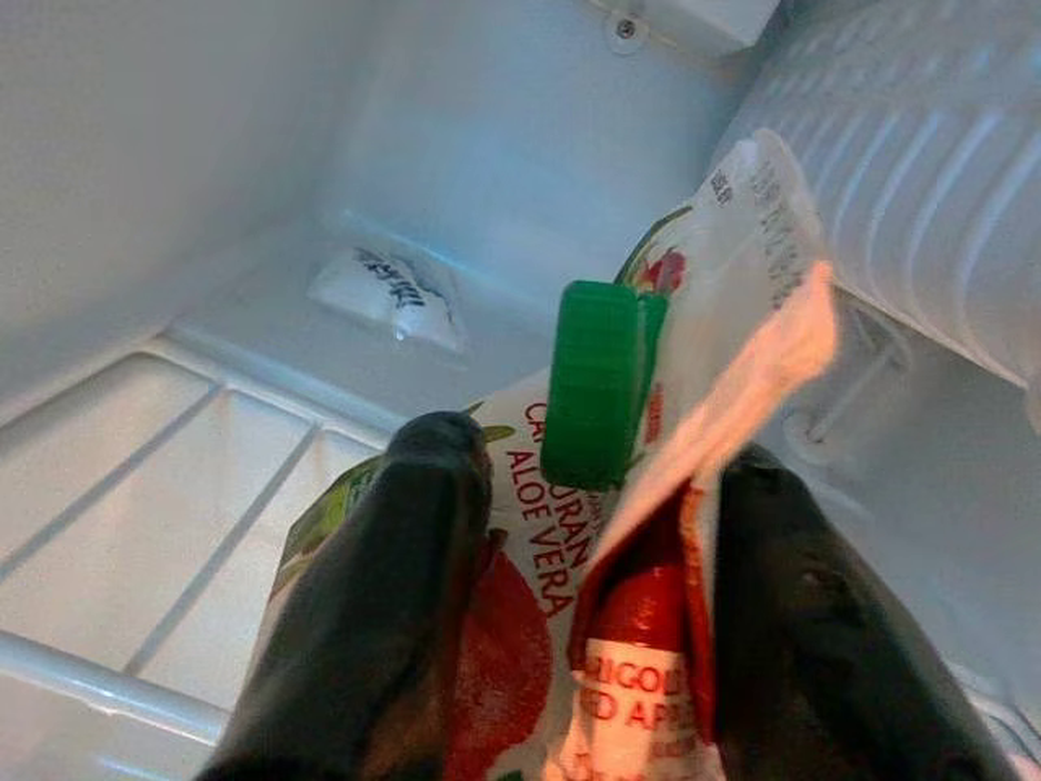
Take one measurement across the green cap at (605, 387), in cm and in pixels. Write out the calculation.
Actual size ≈ 1.3 cm
Endpoints: (550, 376), (646, 395)
Size in pixels = √((646 - 550)² + (395 - 376)²) = 98 px
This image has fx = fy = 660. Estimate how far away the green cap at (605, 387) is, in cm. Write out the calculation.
Depth = focal length × actual size / size in pixels = 660 × 1.3 / 98 = 8.8 cm
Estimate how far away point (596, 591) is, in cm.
7.2
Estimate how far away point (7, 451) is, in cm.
14.0
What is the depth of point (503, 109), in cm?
27.4
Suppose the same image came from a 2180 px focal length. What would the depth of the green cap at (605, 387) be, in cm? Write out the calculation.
Depth = focal length × actual size / size in pixels = 2180 × 1.3 / 98 = 28.9 cm
